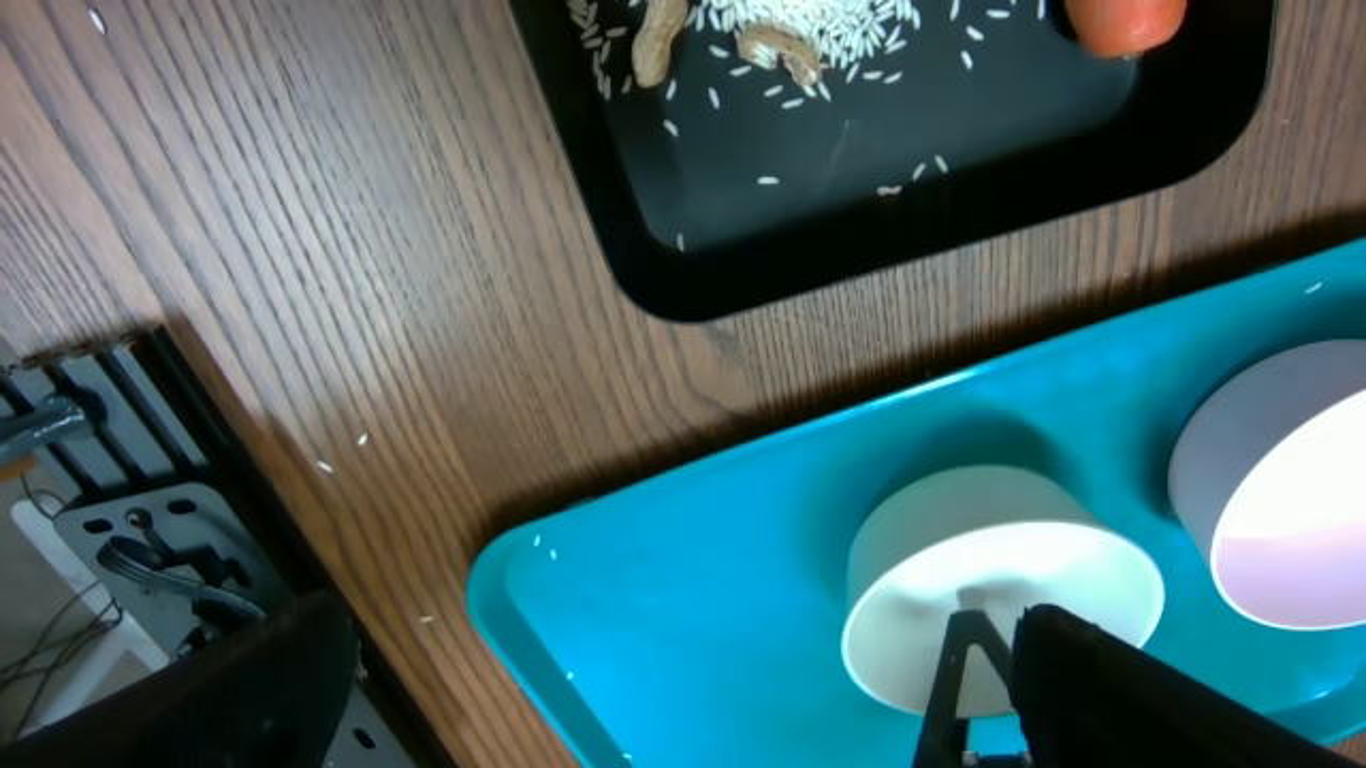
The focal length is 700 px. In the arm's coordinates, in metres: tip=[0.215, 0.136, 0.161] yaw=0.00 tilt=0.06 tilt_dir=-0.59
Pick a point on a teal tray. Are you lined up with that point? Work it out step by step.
Teal tray: at (656, 600)
Going straight down, the gripper lands at: (661, 264)
Error right in the picture ≈ -0.004 m
Error up in the picture ≈ -0.167 m
Picture right, in the arm's axes = (cos(yaw), sin(yaw)) = (cos(0.00), sin(0.00)) = (1.000, 0.000)
Picture up, in the arm's axes = (-sin(yaw), cos(yaw)) = (0.000, 1.000)
Move = error right × picture right + error up × picture up = -0.004 × (1.000, 0.000) + (-0.167) × (0.000, 1.000) = (-0.004, -0.167) m
New position = tip + move = (0.215, 0.136) + (-0.004, -0.167) = (0.211, -0.031) m
Distance to move = √((-0.004)² + (-0.167)²) = 0.167 m
Lined up (within 0.02 m)? 0.167 ≥ 0.02, so no
